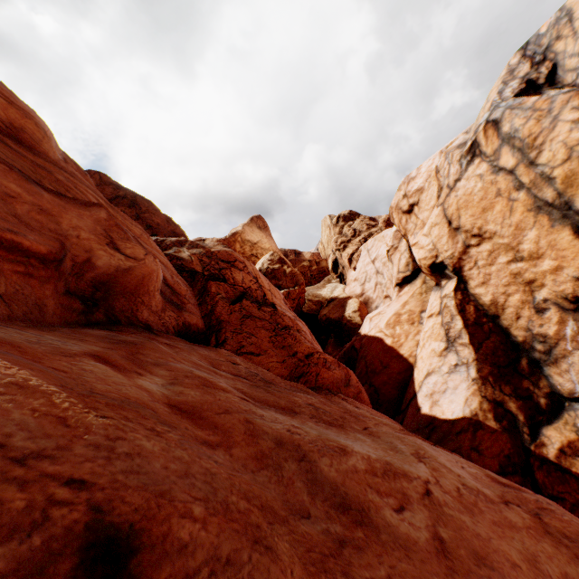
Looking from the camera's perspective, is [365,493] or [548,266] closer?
[365,493]

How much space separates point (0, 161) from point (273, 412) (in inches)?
414

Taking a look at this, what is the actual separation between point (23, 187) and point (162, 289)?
6170mm

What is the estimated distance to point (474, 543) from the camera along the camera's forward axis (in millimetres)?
3689

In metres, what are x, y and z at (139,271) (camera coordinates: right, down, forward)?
(-5.00, -0.59, 9.66)

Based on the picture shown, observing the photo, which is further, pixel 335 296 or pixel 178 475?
pixel 335 296

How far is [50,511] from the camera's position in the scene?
66.6 inches

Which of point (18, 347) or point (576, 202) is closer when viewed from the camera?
point (18, 347)

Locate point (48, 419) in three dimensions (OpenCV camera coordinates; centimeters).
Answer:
(-185, 100, 223)

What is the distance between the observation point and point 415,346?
18.9 m

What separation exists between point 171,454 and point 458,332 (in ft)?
51.3

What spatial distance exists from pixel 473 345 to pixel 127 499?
1617 cm

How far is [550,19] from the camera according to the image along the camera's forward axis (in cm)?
1295

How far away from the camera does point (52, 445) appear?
2039mm

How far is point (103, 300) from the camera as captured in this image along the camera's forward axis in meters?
8.80

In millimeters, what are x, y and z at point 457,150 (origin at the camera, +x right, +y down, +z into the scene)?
(9384, -7765, 16188)

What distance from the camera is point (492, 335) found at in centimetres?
1455

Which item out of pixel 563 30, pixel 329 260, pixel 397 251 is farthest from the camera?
pixel 329 260

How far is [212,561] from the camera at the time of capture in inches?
84.7

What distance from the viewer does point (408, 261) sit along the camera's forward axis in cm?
2308

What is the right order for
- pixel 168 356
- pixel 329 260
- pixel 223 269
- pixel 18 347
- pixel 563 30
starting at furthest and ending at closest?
pixel 329 260, pixel 223 269, pixel 563 30, pixel 168 356, pixel 18 347

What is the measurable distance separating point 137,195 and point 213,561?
139ft

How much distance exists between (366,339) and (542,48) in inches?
717
